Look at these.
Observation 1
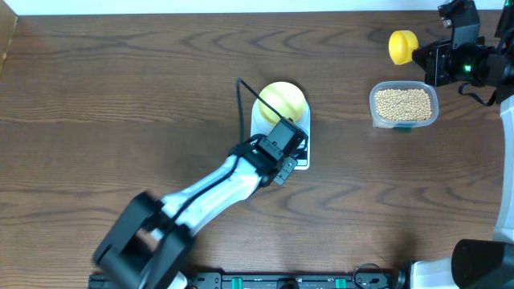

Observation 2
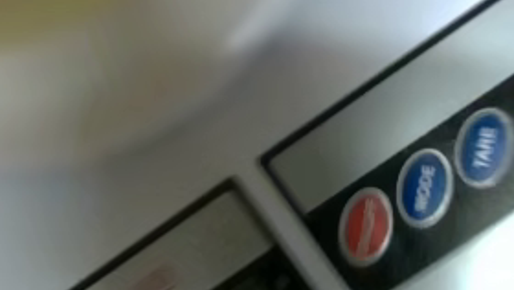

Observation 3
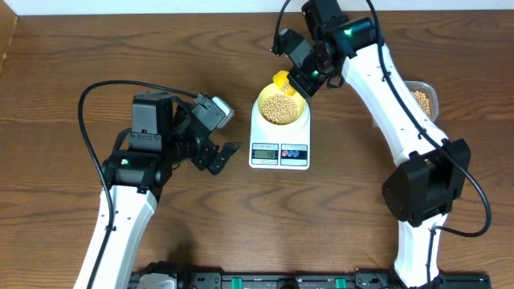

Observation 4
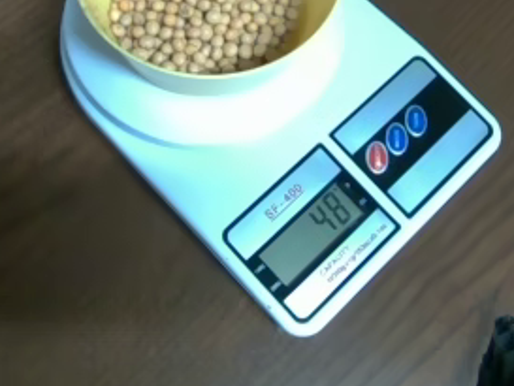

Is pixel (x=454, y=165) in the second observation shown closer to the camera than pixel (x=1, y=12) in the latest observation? yes
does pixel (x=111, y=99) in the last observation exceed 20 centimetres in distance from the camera yes
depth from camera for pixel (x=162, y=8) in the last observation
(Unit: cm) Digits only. 28.2
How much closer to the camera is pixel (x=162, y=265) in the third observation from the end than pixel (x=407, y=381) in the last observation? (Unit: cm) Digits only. 16.5
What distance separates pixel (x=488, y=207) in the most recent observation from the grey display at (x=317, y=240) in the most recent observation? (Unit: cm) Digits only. 9.4
